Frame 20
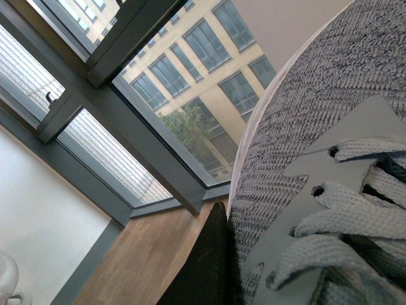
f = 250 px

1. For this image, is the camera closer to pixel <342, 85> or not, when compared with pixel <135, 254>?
Yes
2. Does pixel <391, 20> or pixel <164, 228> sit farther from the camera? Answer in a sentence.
My answer is pixel <164, 228>.
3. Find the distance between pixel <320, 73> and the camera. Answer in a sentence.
The depth is 95 millimetres.
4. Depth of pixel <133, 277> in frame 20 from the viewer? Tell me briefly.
Maybe 1214 millimetres.
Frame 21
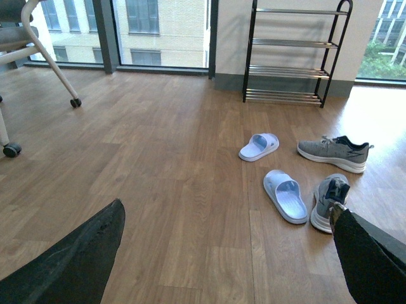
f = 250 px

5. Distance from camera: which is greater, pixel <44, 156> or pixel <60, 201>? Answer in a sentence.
Pixel <44, 156> is further away.
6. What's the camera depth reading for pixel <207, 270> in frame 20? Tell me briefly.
About 65 millimetres.
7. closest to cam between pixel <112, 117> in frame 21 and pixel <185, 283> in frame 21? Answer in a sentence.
The closer one is pixel <185, 283> in frame 21.
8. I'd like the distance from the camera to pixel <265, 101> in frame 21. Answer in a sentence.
It's 1605 millimetres away.
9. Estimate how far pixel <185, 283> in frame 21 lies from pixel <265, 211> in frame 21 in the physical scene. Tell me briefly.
Looks like 330 millimetres.
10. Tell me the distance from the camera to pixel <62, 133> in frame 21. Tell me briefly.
1216 millimetres, roughly.
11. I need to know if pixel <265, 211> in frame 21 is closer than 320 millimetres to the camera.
No
